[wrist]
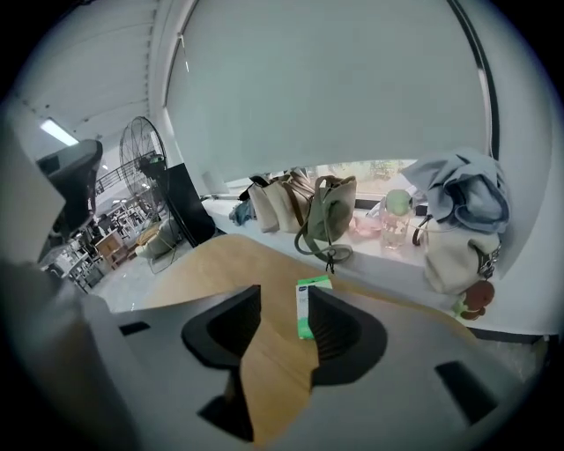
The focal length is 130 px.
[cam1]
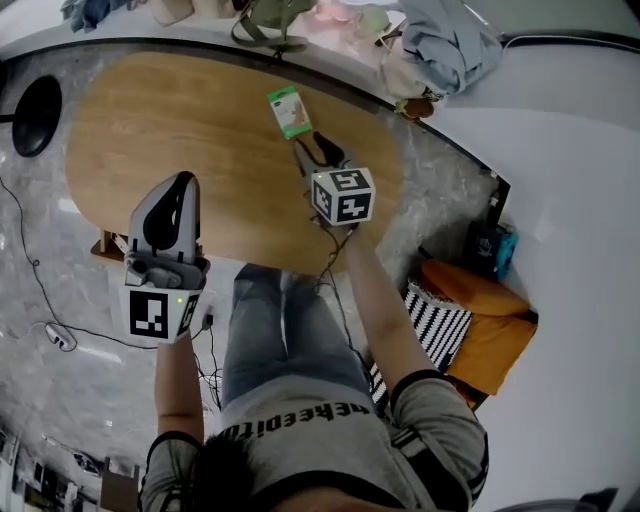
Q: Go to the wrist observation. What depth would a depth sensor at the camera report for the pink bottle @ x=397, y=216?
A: 30.7 centimetres.
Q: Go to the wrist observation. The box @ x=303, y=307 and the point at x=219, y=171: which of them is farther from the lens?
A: Probably the point at x=219, y=171.
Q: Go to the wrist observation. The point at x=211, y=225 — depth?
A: Maybe 176.2 centimetres.
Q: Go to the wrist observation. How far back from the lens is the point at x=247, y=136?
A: I'd say 76.1 centimetres.
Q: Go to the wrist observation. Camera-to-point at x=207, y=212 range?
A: Around 168.0 centimetres.
